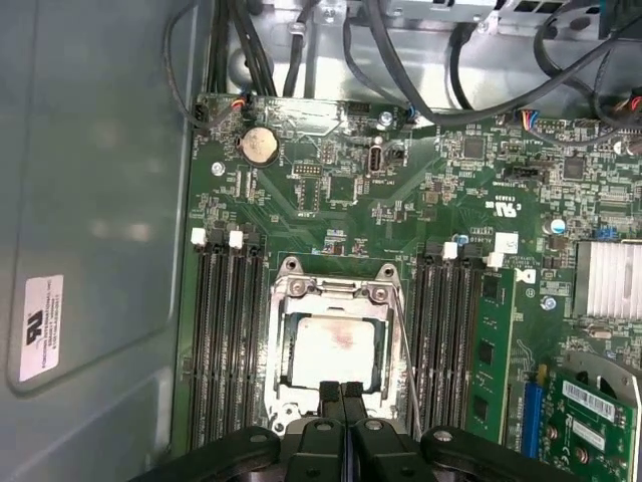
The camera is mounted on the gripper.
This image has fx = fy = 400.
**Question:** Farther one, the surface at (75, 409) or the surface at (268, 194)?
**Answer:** The surface at (268, 194).

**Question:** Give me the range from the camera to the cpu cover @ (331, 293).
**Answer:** 0.222 m.

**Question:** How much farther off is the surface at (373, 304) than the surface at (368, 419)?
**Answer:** 0.103 m.

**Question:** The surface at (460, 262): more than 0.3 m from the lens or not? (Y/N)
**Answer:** N.

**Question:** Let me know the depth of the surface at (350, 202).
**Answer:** 0.229 m.

